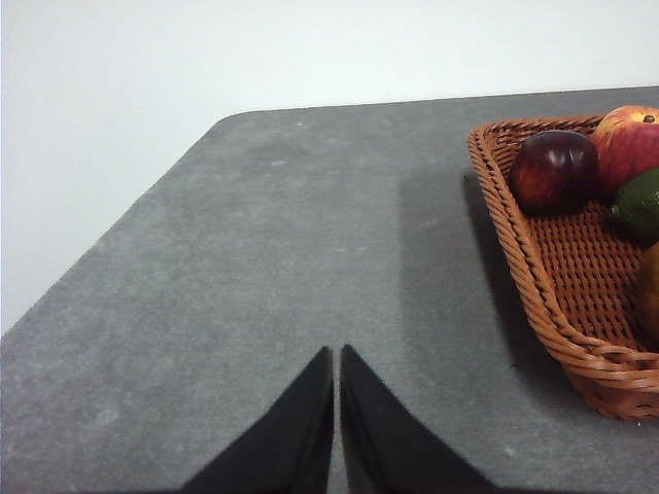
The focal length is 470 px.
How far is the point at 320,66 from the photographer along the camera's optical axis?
27.22 inches

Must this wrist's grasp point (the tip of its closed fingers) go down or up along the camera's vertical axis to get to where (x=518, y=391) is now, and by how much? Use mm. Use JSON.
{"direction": "down", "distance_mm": 47}

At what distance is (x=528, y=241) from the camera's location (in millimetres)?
257

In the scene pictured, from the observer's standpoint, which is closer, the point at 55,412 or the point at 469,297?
the point at 55,412

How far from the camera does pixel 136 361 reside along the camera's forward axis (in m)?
0.294

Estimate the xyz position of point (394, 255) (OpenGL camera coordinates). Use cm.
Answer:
(4.5, -0.6, -36.6)

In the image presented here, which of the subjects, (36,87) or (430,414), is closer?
(430,414)

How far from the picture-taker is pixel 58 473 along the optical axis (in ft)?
0.762

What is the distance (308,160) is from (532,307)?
1.267ft

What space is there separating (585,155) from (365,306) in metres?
0.195

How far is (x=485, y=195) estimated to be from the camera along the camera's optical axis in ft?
1.032

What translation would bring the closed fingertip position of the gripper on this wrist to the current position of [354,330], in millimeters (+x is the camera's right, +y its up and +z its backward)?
(10, -24, -176)

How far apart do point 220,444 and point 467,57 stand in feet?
2.036

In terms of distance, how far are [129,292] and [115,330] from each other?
44mm

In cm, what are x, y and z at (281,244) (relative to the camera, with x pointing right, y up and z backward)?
(-4.7, 0.3, -39.6)

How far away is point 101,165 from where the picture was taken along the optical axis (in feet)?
2.609

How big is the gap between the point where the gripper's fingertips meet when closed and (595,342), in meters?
0.122

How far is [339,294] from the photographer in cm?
33.2

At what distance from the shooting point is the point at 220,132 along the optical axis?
71.1 cm

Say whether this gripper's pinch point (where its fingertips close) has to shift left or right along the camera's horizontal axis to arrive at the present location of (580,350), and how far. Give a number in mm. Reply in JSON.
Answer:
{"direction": "right", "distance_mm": 96}

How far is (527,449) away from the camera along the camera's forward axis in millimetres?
221

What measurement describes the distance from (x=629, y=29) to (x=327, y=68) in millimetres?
419

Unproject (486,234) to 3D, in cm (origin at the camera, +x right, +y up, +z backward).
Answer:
(12.0, 1.1, -37.8)

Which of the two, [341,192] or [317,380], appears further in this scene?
[341,192]

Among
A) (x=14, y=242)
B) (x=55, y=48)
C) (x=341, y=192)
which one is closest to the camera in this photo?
(x=341, y=192)

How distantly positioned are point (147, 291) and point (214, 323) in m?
0.075

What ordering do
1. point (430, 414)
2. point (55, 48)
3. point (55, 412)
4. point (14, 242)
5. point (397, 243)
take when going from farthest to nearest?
1. point (14, 242)
2. point (55, 48)
3. point (397, 243)
4. point (55, 412)
5. point (430, 414)
